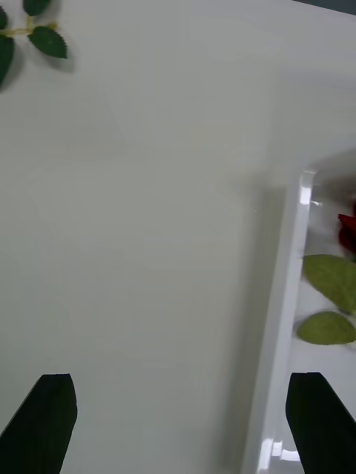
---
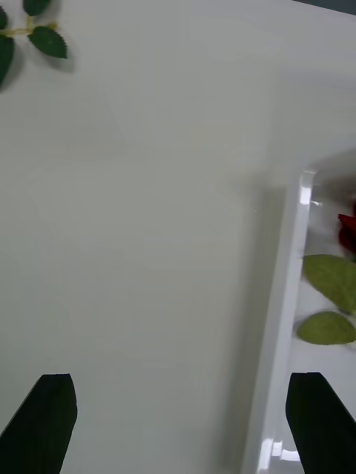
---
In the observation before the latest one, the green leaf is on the left.
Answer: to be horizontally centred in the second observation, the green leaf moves right.
